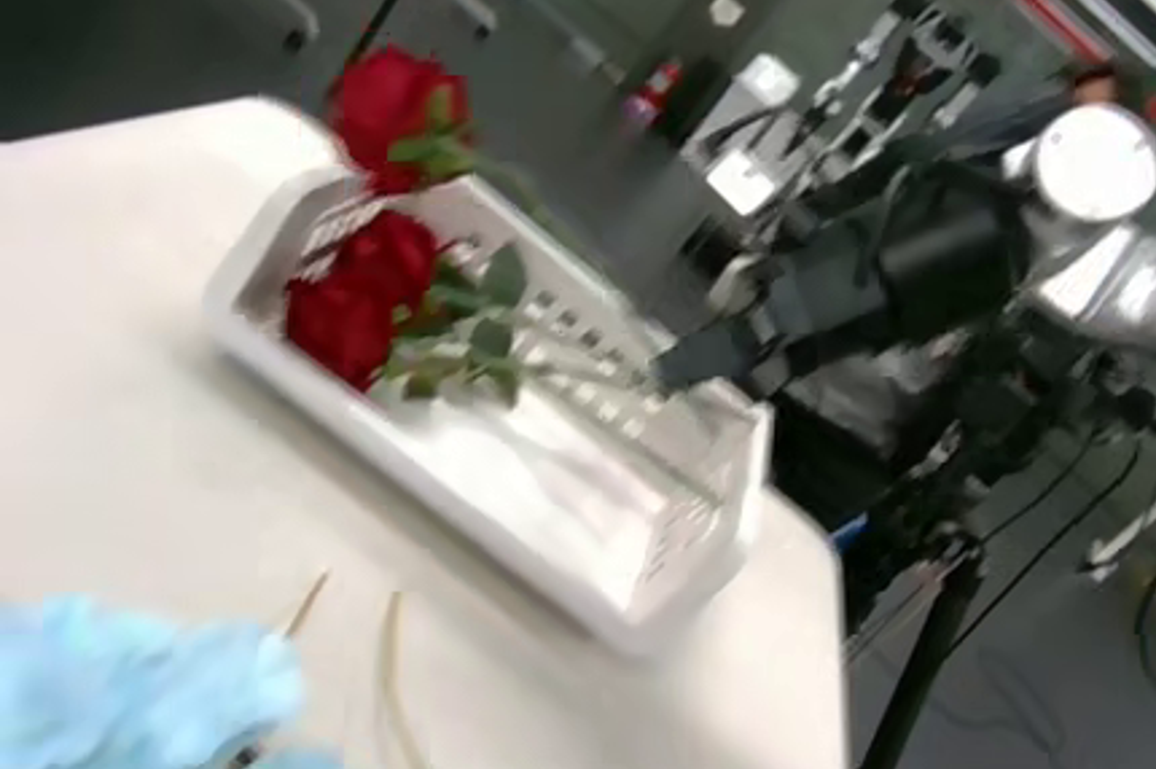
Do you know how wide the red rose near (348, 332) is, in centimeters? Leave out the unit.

7.2

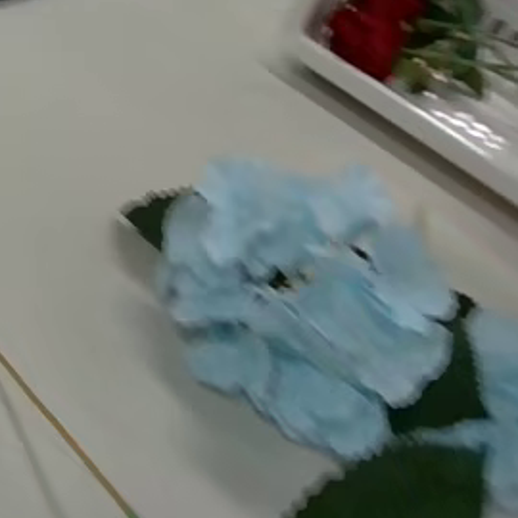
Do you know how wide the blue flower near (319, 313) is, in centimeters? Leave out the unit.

16.7

